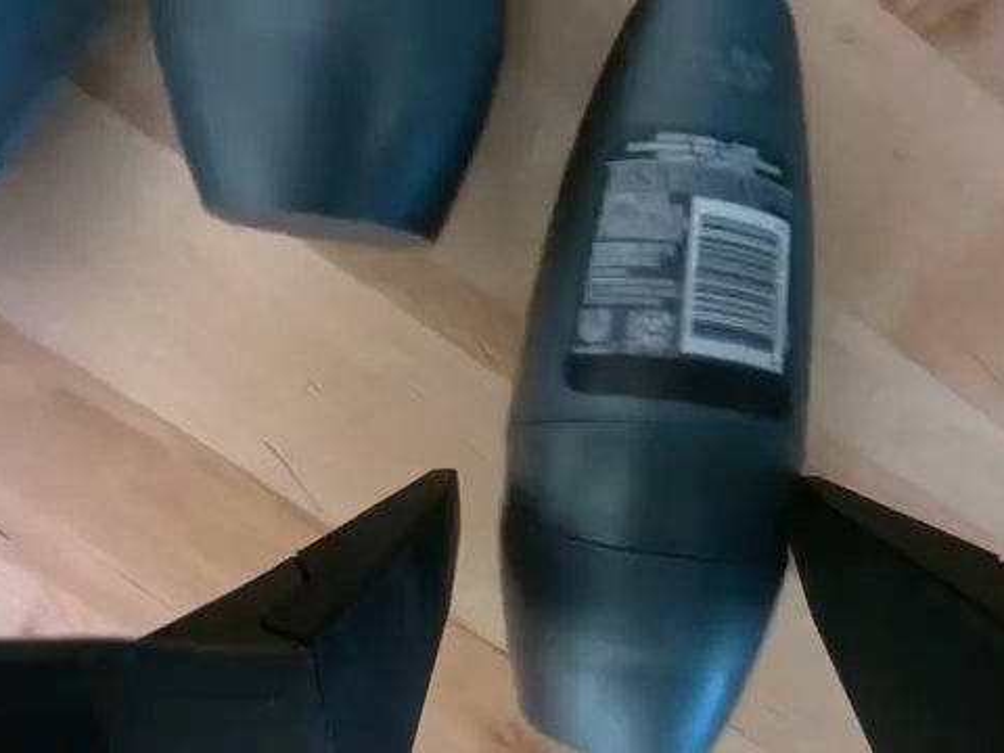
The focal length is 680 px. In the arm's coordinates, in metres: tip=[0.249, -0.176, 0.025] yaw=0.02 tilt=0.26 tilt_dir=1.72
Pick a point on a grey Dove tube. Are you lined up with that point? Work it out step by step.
Grey Dove tube: pixel (664, 379)
Going straight down, the gripper lands at: (626, 501)
Offset right in the picture ≈ 0.004 m
Offset up in the picture ≈ 0.022 m
Picture right, in the arm's axes = (cos(yaw), sin(yaw)) = (cos(0.02), sin(0.02)) = (1.000, 0.020)
Picture up, in the arm's axes = (-sin(yaw), cos(yaw)) = (-0.020, 1.000)
Move = offset right · picture right + offset up · picture up = 0.004 · (1.000, 0.020) + 0.022 · (-0.020, 1.000) = (0.004, 0.022) m
Goal = tip + move = (0.249, -0.176) + (0.004, 0.022) = (0.253, -0.154) m
Distance to move = √(0.004² + 0.022²) = 0.022 m
Lined up (within 0.02 m)? 0.022 ≥ 0.02, so no
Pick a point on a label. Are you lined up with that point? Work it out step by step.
Label: pixel (691, 247)
Going straight down, the gripper lands at: (626, 501)
Offset right in the picture ≈ 0.008 m
Offset up in the picture ≈ 0.039 m
Picture right, in the arm's axes = (cos(yaw), sin(yaw)) = (cos(0.02), sin(0.02)) = (1.000, 0.020)
Picture up, in the arm's axes = (-sin(yaw), cos(yaw)) = (-0.020, 1.000)
Move = offset right · picture right + offset up · picture up = 0.008 · (1.000, 0.020) + 0.039 · (-0.020, 1.000) = (0.007, 0.039) m
Goal = tip + move = (0.249, -0.176) + (0.007, 0.039) = (0.256, -0.137) m
Distance to move = √(0.007² + 0.039²) = 0.040 m
Lined up (within 0.02 m)? 0.040 ≥ 0.02, so no
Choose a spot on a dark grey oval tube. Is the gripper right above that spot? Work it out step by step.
Dark grey oval tube: pixel (333, 90)
Going straight down, the gripper lands at: (626, 501)
Offset right in the picture ≈ -0.036 m
Offset up in the picture ≈ 0.056 m
Picture right, in the arm's axes = (cos(yaw), sin(yaw)) = (cos(0.02), sin(0.02)) = (1.000, 0.020)
Picture up, in the arm's axes = (-sin(yaw), cos(yaw)) = (-0.020, 1.000)
Move = offset right · picture right + offset up · picture up = -0.036 · (1.000, 0.020) + 0.056 · (-0.020, 1.000) = (-0.037, 0.055) m
Goal = tip + move = (0.249, -0.176) + (-0.037, 0.055) = (0.212, -0.121) m
Distance to move = √((-0.037)² + 0.055²) = 0.066 m
Lined up (within 0.02 m)? 0.066 ≥ 0.02, so no
